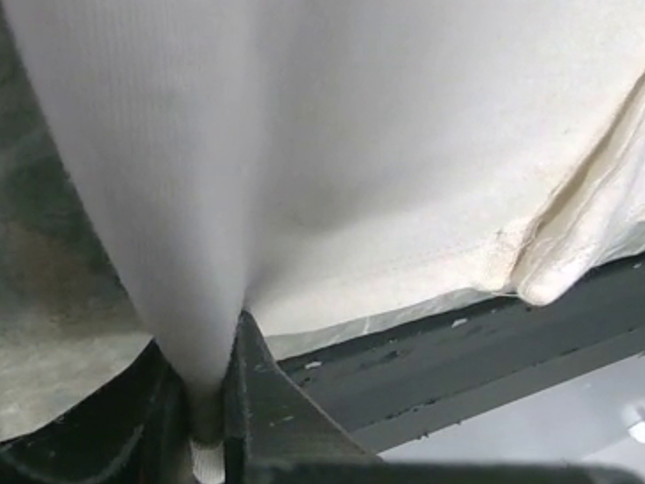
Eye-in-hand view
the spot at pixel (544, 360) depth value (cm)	30.4
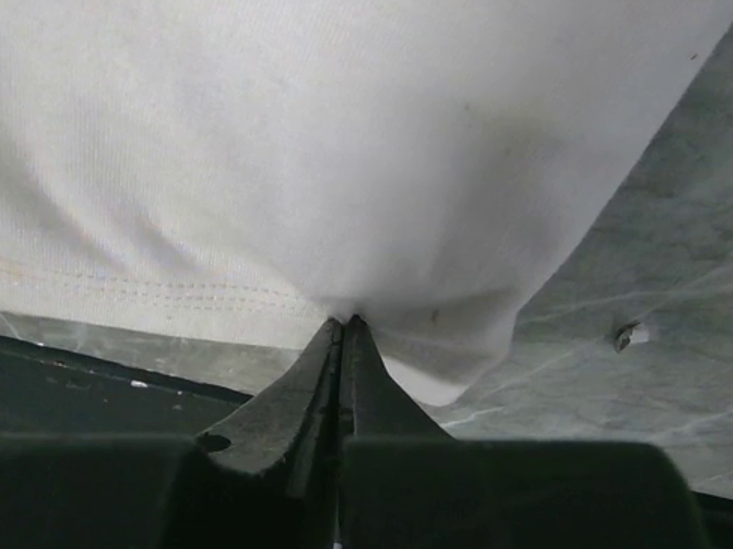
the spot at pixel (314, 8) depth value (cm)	8.9
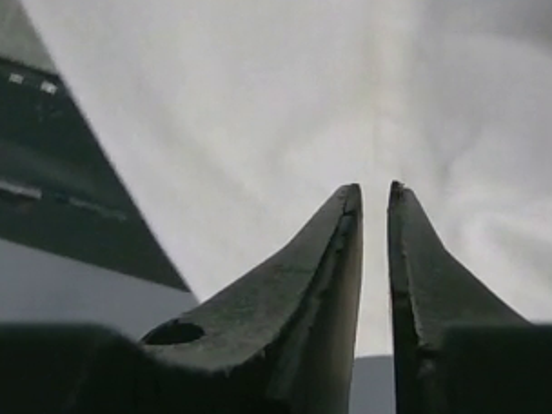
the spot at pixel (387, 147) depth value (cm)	21.5
